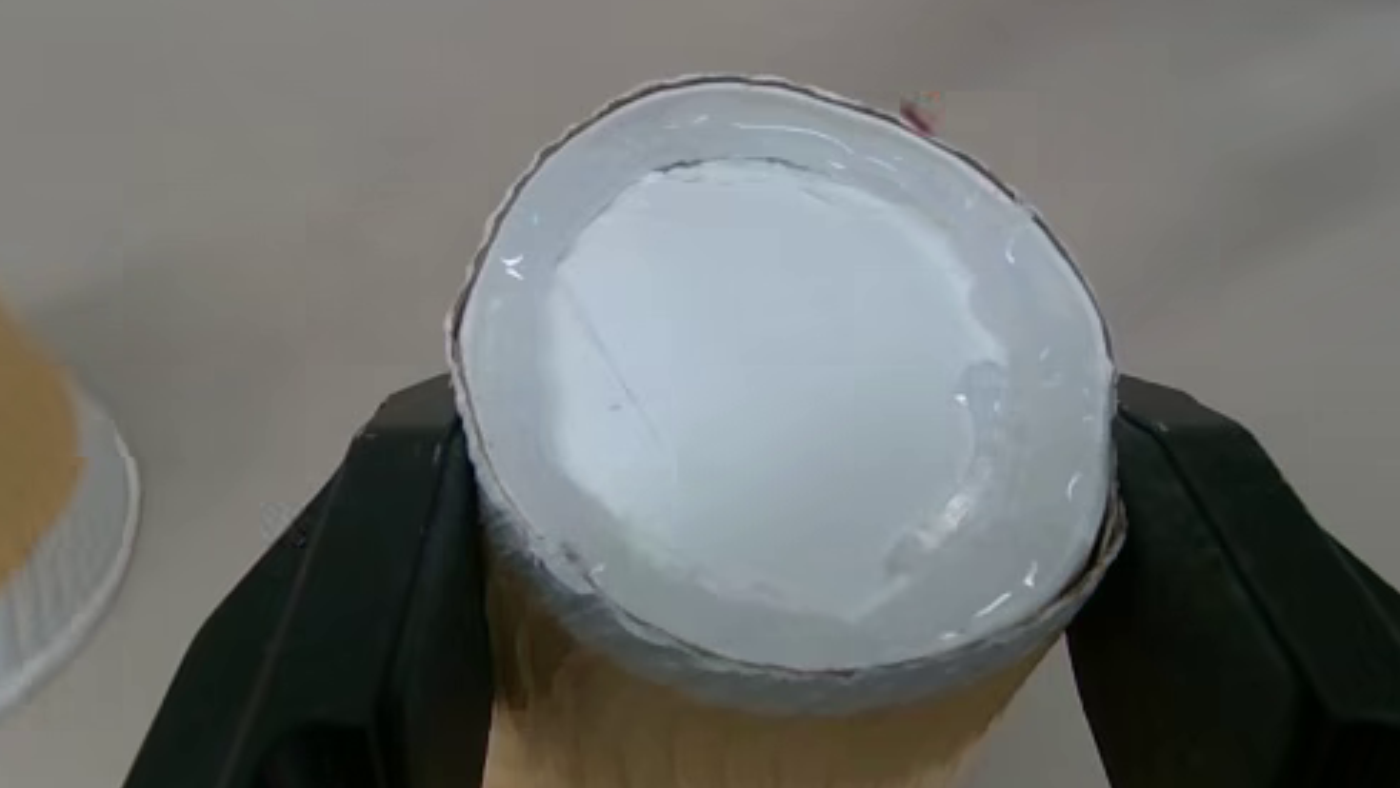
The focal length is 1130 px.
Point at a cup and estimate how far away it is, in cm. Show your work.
Pixel: (781, 369)
Opposite edges: (490, 546), (1118, 515)
Span in the image = sqrt((1118 - 490)**2 + (546 - 515)**2) = 629 px
True span ~ 4.3 cm
Distance = focal length * true span / span in the image = 1130 * 4.3 / 629 = 7.7 cm
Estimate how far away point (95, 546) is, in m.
0.173
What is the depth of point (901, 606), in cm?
7.1
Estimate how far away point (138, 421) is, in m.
0.196
